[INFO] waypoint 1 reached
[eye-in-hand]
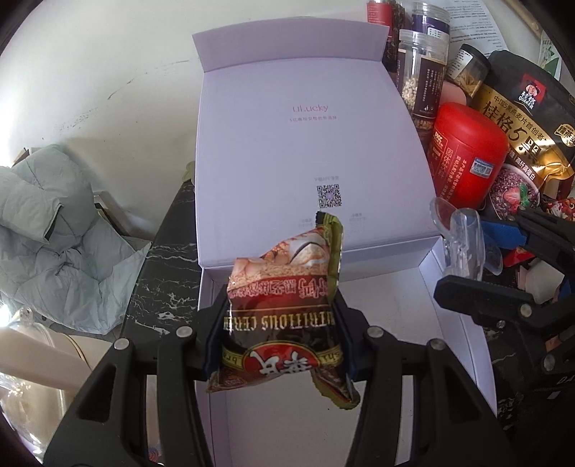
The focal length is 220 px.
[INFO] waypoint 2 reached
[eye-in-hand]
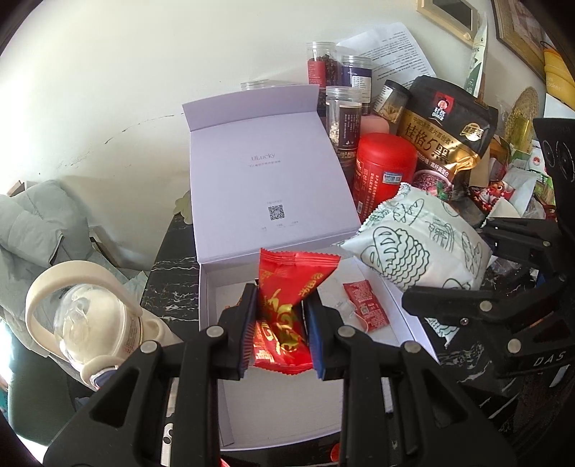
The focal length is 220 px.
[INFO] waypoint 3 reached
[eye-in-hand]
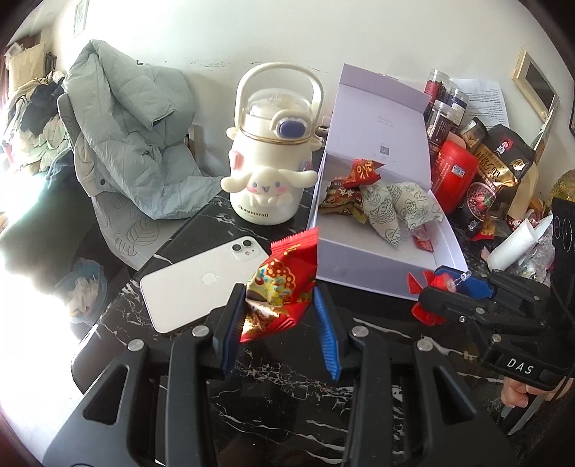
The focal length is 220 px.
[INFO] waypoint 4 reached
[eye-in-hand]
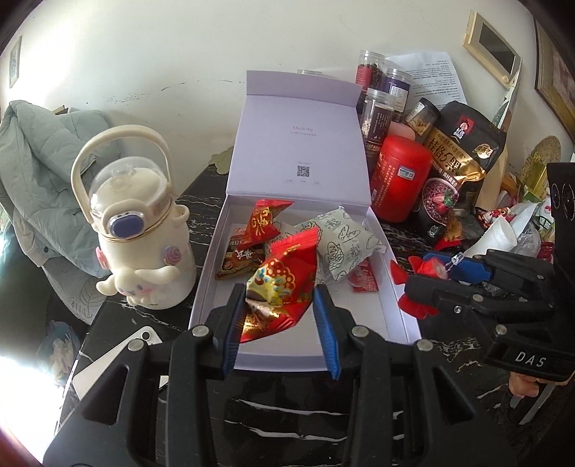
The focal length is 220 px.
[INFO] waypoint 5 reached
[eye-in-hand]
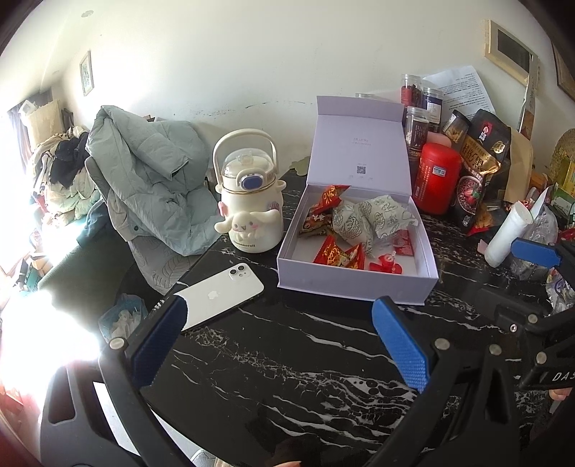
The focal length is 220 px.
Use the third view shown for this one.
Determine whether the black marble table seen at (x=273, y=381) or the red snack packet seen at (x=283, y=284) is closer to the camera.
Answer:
the red snack packet
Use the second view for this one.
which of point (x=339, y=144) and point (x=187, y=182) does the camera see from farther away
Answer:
point (x=187, y=182)
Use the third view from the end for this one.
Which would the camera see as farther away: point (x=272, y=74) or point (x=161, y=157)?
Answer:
point (x=161, y=157)
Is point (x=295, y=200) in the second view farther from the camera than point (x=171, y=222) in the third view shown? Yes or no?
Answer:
no
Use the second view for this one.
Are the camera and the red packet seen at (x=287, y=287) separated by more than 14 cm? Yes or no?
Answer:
no
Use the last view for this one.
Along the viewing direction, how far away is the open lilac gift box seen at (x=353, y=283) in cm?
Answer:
roughly 27.5 cm
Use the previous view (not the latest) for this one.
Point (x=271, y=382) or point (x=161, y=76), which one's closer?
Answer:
point (x=271, y=382)
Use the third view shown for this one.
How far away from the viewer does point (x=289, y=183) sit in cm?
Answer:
roughly 22.3 cm
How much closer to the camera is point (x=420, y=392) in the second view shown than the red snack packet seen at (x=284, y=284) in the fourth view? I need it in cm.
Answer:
7.1 cm
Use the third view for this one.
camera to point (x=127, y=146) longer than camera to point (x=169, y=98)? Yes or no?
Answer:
no
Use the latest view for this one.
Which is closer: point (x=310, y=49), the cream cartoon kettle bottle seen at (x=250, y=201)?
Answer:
the cream cartoon kettle bottle seen at (x=250, y=201)
